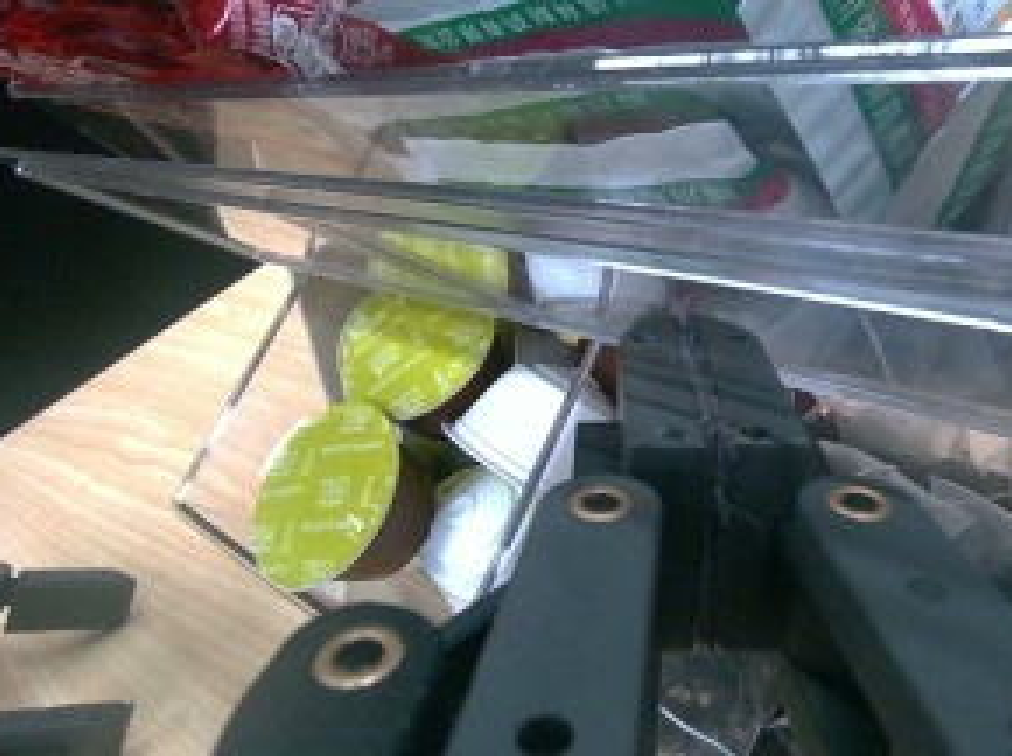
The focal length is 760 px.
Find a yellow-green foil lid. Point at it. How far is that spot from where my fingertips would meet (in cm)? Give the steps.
Where the fingertips would meet: at (678, 379), depth ≈ 11.2 cm
Yellow-green foil lid: at (327, 488), depth ≈ 20.7 cm
Forward = object depth − fingertip depth = 20.7 − 11.2 = 9.5 cm
Right of the fingertips ≈ -8.8 cm
Down from the fingertips ≈ 3.5 cm
Total distance = √(forward² + right² + down²) = √(9.5² + (-8.8)² + 3.5²) = 13.4 cm
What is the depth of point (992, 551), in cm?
16.2
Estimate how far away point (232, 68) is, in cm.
12.4
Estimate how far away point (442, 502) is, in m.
0.217
